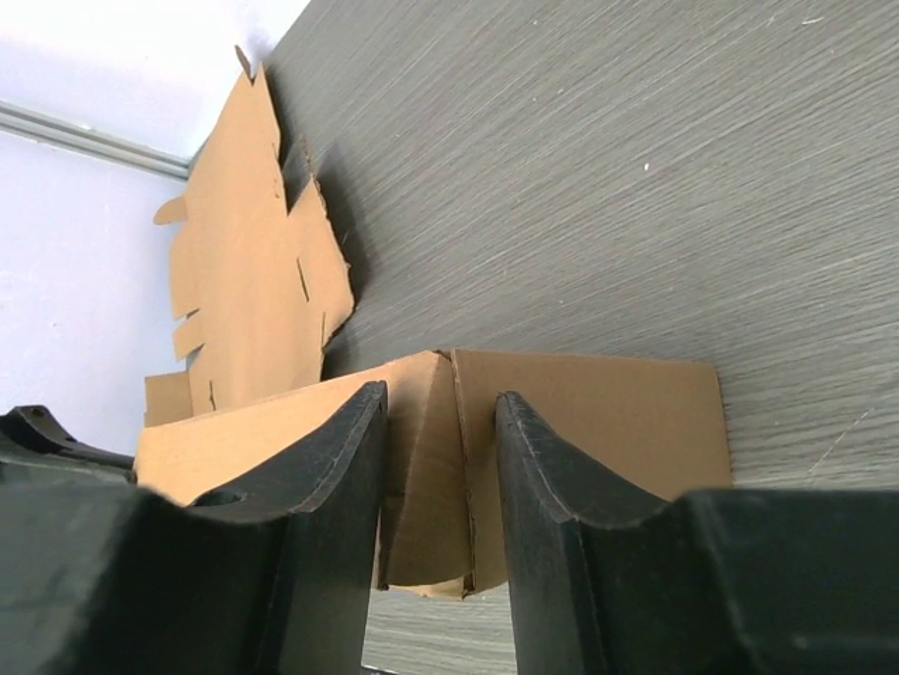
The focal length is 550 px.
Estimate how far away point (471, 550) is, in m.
0.14
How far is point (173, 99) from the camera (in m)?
0.81
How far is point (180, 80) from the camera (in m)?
0.78
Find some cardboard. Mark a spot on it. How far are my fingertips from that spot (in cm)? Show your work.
Where the fingertips would meet: at (441, 403), depth: about 14.9 cm
Cardboard: at (648, 418), depth: about 21.4 cm
Ahead = object depth - fingertip depth = 21.4 - 14.9 = 6.5 cm
Right of the fingertips: about 7.9 cm
Down from the fingertips: about 1.4 cm
Total distance = sqrt(ahead^2 + right^2 + down^2) = sqrt(6.5^2 + 7.9^2 + 1.4^2) = 10.3 cm
